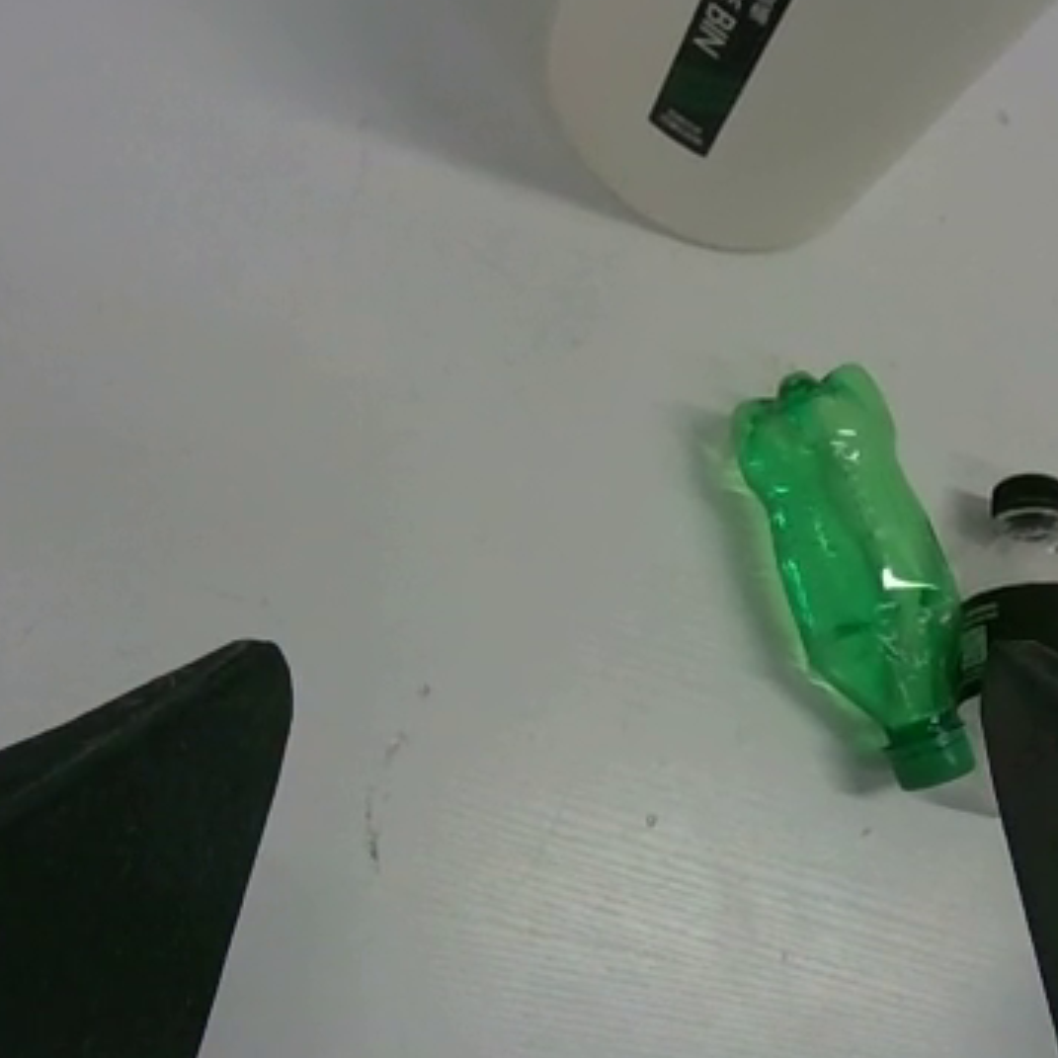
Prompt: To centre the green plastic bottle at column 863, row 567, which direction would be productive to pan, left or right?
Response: Right.

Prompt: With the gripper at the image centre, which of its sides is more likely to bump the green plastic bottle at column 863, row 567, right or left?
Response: Right.

